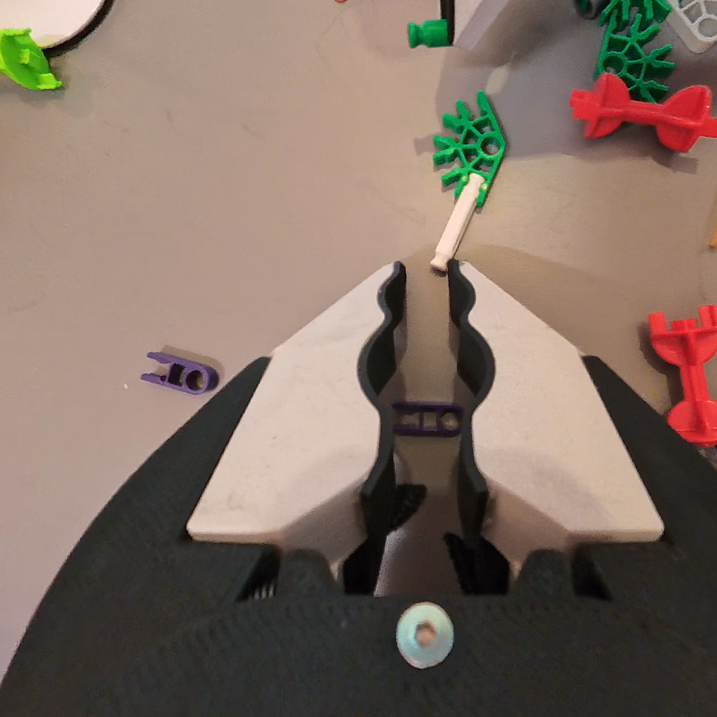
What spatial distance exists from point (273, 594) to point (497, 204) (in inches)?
5.00

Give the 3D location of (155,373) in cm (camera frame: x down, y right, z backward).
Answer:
(0.4, -6.6, -17.1)

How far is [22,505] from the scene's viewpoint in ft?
0.610

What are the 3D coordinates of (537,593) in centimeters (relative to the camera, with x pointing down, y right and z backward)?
(2.8, 2.2, -5.6)

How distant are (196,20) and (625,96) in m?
0.152

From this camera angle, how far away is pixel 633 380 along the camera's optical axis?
13.6cm

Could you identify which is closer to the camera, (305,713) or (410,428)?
(305,713)

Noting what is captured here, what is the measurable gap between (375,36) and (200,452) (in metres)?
0.150

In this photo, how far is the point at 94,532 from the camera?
7.2cm

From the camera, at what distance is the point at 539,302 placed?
5.61 inches

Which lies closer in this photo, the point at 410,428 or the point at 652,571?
the point at 652,571

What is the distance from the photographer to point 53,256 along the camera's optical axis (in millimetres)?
182

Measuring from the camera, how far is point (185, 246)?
17.1 cm

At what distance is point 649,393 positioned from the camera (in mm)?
135

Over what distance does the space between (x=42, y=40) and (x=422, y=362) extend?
0.180 meters

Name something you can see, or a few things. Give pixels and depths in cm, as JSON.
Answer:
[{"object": "grey tabletop", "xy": [213, 181], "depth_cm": 16.8}, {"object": "green connector", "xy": [471, 145], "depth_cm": 14.2}, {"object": "short white rod", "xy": [456, 223], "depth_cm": 14.4}]

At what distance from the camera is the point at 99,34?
177 millimetres
